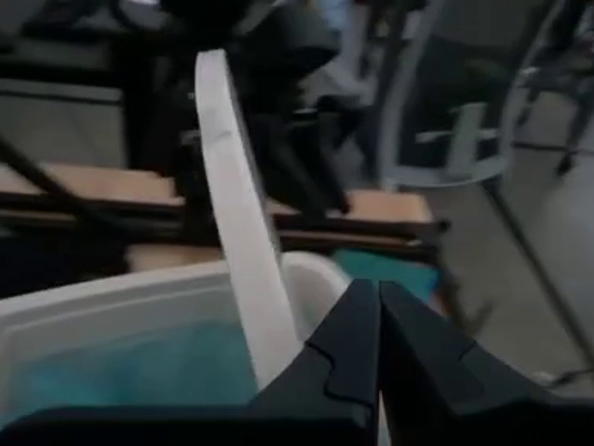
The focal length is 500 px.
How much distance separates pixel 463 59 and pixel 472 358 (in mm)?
1565

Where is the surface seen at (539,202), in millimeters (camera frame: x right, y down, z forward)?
(1301, -112, 2628)

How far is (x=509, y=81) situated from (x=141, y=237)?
1312mm

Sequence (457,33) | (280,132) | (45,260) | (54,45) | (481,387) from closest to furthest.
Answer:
1. (481,387)
2. (280,132)
3. (45,260)
4. (54,45)
5. (457,33)

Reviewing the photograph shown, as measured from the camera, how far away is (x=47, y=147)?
228.2 centimetres

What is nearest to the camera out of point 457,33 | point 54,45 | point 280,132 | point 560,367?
point 280,132

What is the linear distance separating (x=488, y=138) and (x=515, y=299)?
74.3 cm

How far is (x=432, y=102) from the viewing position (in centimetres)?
150.5

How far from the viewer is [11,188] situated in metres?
0.794

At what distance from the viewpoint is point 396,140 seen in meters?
1.520

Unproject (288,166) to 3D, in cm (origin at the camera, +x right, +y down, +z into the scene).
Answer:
(-0.5, -3.8, 33.9)

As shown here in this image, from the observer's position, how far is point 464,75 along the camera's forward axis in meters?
1.498

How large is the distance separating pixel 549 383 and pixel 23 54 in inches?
70.78

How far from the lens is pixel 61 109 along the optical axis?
8.422 feet

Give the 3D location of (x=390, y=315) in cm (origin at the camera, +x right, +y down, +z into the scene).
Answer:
(1.6, 1.6, 8.5)

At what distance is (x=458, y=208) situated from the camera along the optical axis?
250.1 cm

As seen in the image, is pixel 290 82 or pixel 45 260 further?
pixel 45 260

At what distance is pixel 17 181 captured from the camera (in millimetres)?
808

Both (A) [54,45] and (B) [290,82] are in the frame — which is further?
(A) [54,45]

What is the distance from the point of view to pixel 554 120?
3393 mm

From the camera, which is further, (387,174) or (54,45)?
(387,174)

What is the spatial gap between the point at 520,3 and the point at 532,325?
117.0 cm

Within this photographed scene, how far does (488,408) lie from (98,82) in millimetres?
1145
